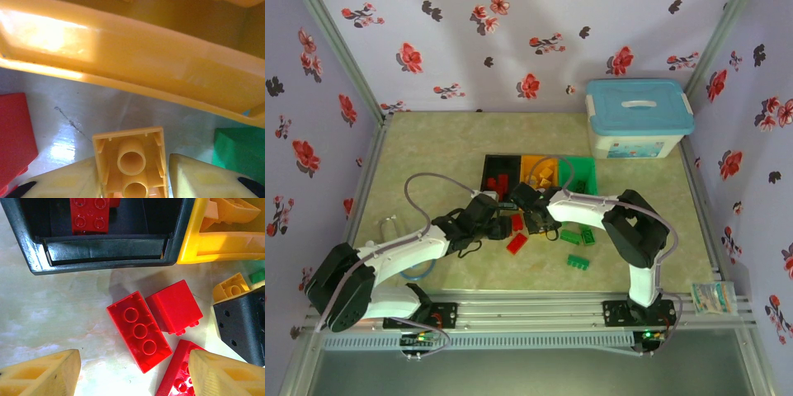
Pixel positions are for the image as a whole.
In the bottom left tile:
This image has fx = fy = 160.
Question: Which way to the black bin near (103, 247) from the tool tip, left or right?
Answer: left

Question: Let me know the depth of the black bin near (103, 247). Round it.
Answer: 12 cm

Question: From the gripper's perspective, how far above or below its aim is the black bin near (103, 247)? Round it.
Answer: up: 5 cm

